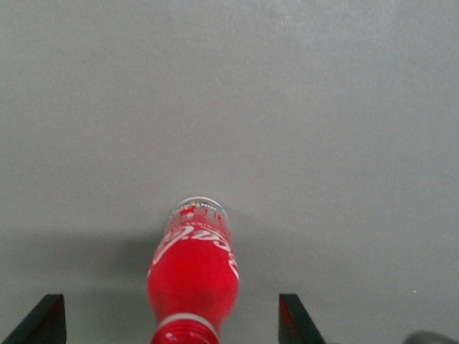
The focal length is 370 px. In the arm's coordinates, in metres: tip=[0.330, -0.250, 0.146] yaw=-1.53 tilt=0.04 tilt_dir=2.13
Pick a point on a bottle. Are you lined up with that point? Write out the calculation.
Bottle: pixel (193, 274)
Going straight down, the gripper lands at: (167, 301)
Offset right in the picture ≈ 0.011 m
Offset up in the picture ≈ 0.007 m
Picture right, in the arm's axes = (cos(yaw), sin(yaw)) = (cos(-1.53), sin(-1.53)) = (0.041, -0.999)
Picture up, in the arm's axes = (-sin(yaw), cos(yaw)) = (0.999, 0.041)
Move = offset right * picture right + offset up * picture up = 0.011 * (0.041, -0.999) + 0.007 * (0.999, 0.041) = (0.007, -0.011) m
Target = tip + move = (0.330, -0.250) + (0.007, -0.011) = (0.337, -0.261) m
Length of the move = sqrt(0.007^2 + (-0.011)^2) = 0.013 m
Lined up (within 0.02 m)? 0.013 < 0.02, so yes
